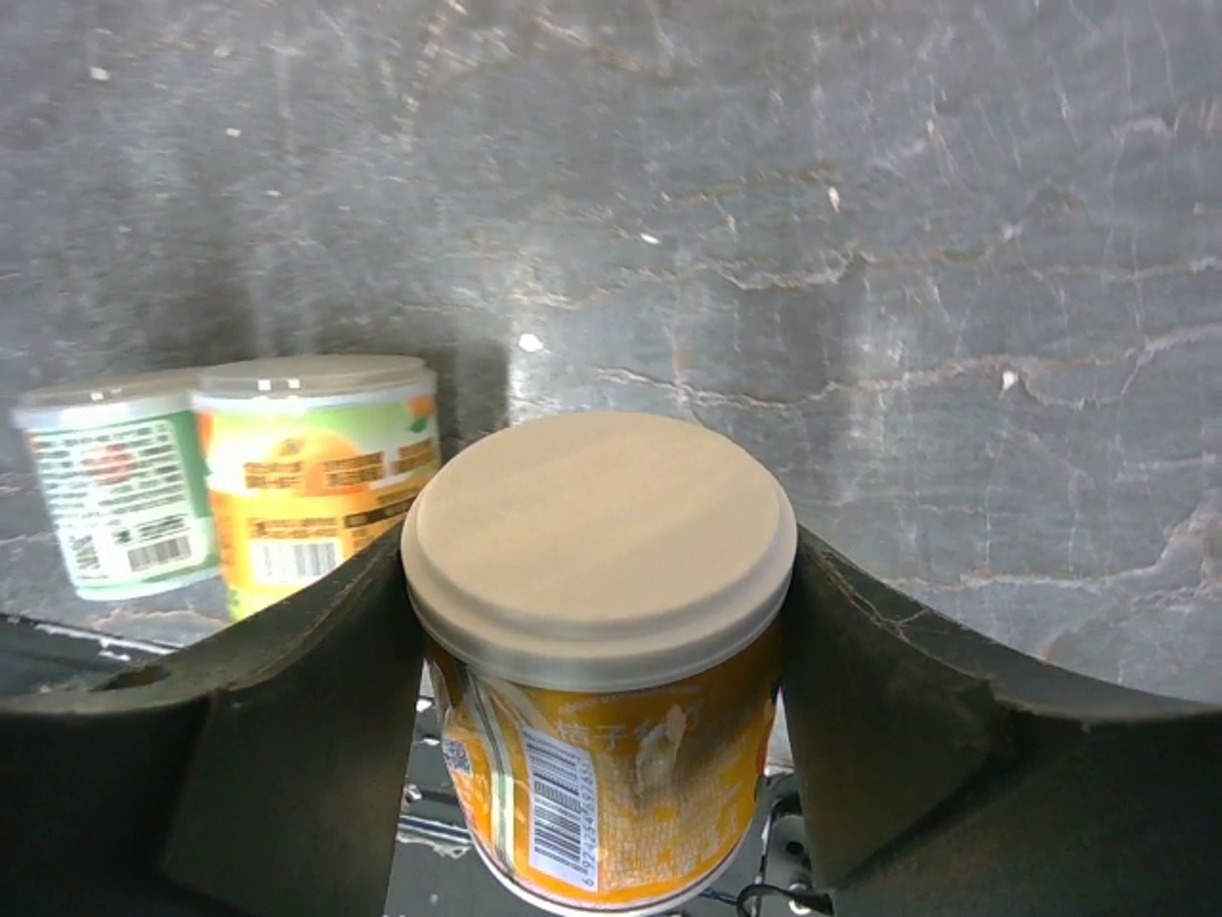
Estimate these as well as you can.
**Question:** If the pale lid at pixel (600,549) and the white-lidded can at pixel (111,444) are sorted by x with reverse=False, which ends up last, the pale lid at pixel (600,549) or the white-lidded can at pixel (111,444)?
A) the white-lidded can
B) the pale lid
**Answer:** B

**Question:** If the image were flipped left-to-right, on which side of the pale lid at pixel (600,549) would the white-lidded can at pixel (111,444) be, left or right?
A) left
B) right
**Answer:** B

